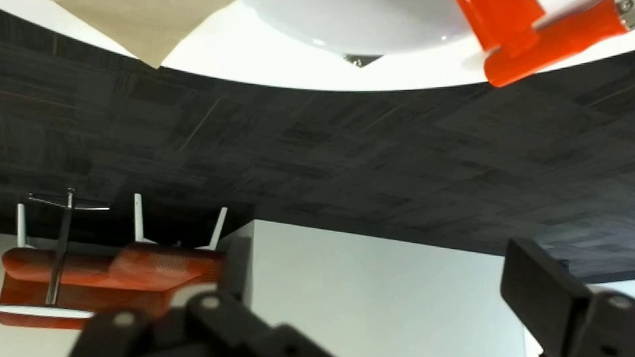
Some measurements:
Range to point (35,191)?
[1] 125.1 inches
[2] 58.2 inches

1

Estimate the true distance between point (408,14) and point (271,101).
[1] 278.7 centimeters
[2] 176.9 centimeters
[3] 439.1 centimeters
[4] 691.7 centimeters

2

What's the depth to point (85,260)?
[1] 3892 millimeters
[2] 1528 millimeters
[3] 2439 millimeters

1

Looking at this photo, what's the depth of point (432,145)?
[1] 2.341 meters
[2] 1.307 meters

1

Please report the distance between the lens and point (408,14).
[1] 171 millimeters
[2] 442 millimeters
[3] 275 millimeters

1

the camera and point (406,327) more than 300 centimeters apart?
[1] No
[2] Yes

2

